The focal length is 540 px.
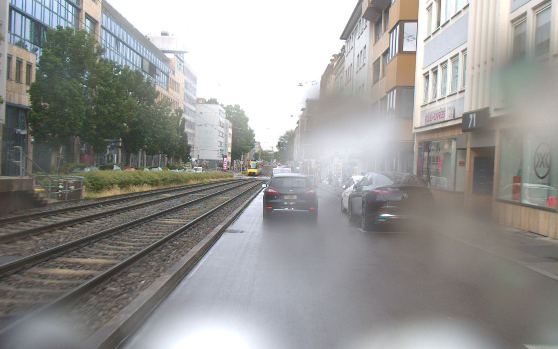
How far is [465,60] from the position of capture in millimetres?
20078

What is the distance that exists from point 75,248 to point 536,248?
9266 millimetres

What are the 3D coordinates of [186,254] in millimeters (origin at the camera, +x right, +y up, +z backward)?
(-1530, -1260, -8998)

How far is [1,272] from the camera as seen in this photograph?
7.63m

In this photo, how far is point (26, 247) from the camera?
33.3 feet

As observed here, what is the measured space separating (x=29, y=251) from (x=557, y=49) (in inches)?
496

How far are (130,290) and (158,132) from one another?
65396 millimetres

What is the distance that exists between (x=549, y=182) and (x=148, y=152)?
199ft

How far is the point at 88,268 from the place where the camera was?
27.5 ft

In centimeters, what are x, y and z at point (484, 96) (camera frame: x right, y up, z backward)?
(668, 242, -1736)

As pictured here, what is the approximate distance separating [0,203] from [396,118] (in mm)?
17873

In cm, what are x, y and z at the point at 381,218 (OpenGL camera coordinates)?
(270, -111, -1416)

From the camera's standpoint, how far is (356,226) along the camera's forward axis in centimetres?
1598

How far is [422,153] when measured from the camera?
24.8 meters

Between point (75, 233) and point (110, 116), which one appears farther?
point (110, 116)

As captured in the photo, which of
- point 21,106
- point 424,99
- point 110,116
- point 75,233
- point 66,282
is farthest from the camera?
point 110,116

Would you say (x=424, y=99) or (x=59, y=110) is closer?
(x=424, y=99)

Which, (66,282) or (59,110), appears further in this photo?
(59,110)

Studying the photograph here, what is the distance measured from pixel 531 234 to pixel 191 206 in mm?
13796

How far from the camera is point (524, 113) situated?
48.1 ft

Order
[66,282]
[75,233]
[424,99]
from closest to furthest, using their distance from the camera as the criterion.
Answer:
[66,282] < [75,233] < [424,99]

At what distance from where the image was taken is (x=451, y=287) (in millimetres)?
7448

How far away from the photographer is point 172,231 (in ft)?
45.7
